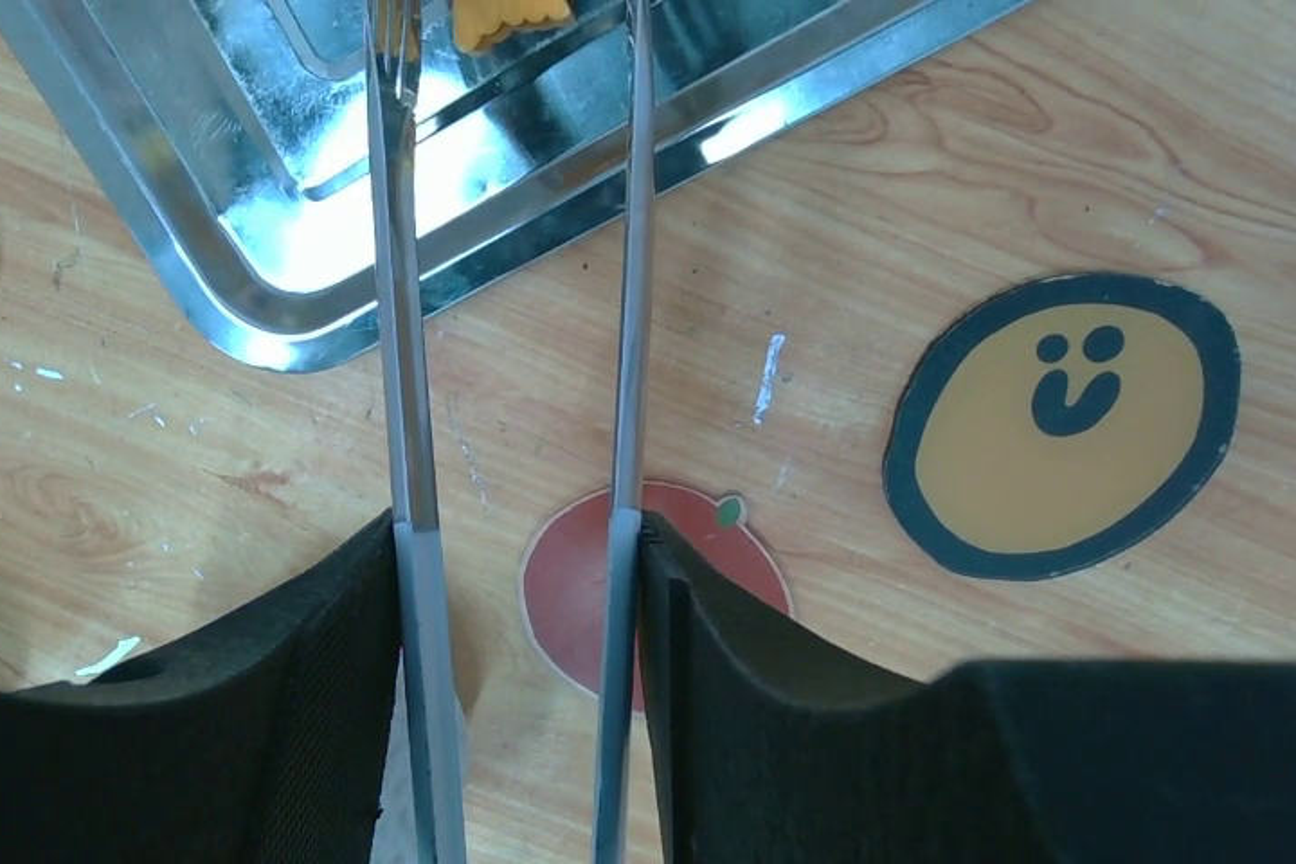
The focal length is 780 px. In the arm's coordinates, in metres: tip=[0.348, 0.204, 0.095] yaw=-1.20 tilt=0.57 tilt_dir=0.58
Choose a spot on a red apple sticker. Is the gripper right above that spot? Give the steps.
Red apple sticker: pixel (566, 549)
Spot straight below the gripper: (573, 413)
Error right in the picture ≈ -0.002 m
Error up in the picture ≈ -0.044 m
Picture right, in the arm's axes = (cos(yaw), sin(yaw)) = (cos(-1.20), sin(-1.20)) = (0.362, -0.932)
Picture up, in the arm's axes = (-sin(yaw), cos(yaw)) = (0.932, 0.362)
Move = error right × picture right + error up × picture up = -0.002 × (0.362, -0.932) + (-0.044) × (0.932, 0.362) = (-0.042, -0.014) m
Goal = tip + move = (0.348, 0.204) + (-0.042, -0.014) = (0.306, 0.190) m
Length of the move = √((-0.042)² + (-0.014)²) = 0.044 m
Lined up (within 0.02 m)? 0.044 ≥ 0.02, so no
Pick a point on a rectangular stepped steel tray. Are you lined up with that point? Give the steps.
Rectangular stepped steel tray: pixel (200, 90)
Spot straight below the gripper: (573, 413)
Error right in the picture ≈ -0.101 m
Error up in the picture ≈ 0.088 m
Picture right, in the arm's axes = (cos(yaw), sin(yaw)) = (cos(-1.20), sin(-1.20)) = (0.362, -0.932)
Picture up, in the arm's axes = (-sin(yaw), cos(yaw)) = (0.932, 0.362)
Move = error right × picture right + error up × picture up = -0.101 × (0.362, -0.932) + 0.088 × (0.932, 0.362) = (0.045, 0.126) m
Goal = tip + move = (0.348, 0.204) + (0.045, 0.126) = (0.393, 0.330) m
Length of the move = √(0.045² + 0.126²) = 0.134 m
Lined up (within 0.02 m)? 0.134 ≥ 0.02, so no
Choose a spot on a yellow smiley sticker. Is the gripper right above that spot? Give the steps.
Yellow smiley sticker: pixel (1064, 427)
Spot straight below the gripper: (573, 413)
Error right in the picture ≈ 0.133 m
Error up in the picture ≈ 0.002 m
Picture right, in the arm's axes = (cos(yaw), sin(yaw)) = (cos(-1.20), sin(-1.20)) = (0.362, -0.932)
Picture up, in the arm's axes = (-sin(yaw), cos(yaw)) = (0.932, 0.362)
Move = error right × picture right + error up × picture up = 0.133 × (0.362, -0.932) + 0.002 × (0.932, 0.362) = (0.050, -0.123) m
Goal = tip + move = (0.348, 0.204) + (0.050, -0.123) = (0.398, 0.081) m
Length of the move = √(0.050² + (-0.123)²) = 0.133 m
Lined up (within 0.02 m)? 0.133 ≥ 0.02, so no
